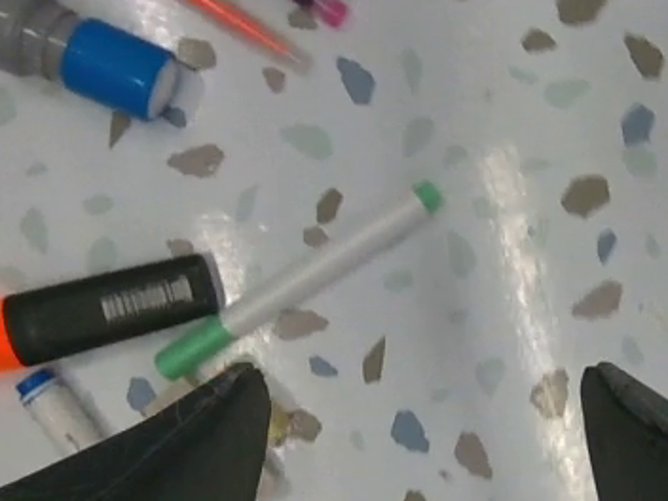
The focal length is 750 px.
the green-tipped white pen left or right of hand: Left.
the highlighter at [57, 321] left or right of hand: Left.
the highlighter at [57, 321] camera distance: 269 millimetres.
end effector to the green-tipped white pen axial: 107 millimetres.
